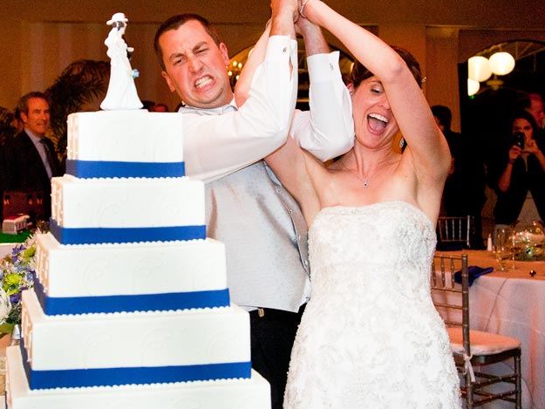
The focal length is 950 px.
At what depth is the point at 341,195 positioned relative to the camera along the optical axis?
2864 mm

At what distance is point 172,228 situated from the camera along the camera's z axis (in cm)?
177

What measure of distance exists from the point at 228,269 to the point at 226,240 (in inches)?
3.2

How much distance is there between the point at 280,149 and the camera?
9.09ft

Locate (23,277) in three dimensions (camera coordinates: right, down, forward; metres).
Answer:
(-0.78, 0.23, 2.97)

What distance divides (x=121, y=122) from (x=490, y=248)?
5.41m

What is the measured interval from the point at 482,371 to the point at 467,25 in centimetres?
772

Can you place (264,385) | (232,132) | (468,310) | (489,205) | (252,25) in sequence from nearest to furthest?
(264,385), (232,132), (468,310), (252,25), (489,205)

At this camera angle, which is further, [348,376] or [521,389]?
[521,389]

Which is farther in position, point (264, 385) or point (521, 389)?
point (521, 389)

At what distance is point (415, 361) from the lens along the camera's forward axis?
265 centimetres

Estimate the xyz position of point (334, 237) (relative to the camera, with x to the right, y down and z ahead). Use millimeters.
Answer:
(180, 96, 2745)

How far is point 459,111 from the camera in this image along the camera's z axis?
1277 cm

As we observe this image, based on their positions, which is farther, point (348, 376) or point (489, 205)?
point (489, 205)

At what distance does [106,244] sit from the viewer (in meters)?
1.72

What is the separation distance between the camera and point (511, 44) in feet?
59.5

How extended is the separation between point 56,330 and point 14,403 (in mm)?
140

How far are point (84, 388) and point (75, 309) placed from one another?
14 centimetres

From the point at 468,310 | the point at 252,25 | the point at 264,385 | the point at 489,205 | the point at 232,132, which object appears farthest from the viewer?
the point at 489,205

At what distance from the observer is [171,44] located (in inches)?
107

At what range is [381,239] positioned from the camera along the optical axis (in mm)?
2721

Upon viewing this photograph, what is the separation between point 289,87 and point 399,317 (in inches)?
35.3

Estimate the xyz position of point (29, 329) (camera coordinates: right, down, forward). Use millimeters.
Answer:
(-447, 229, 1740)
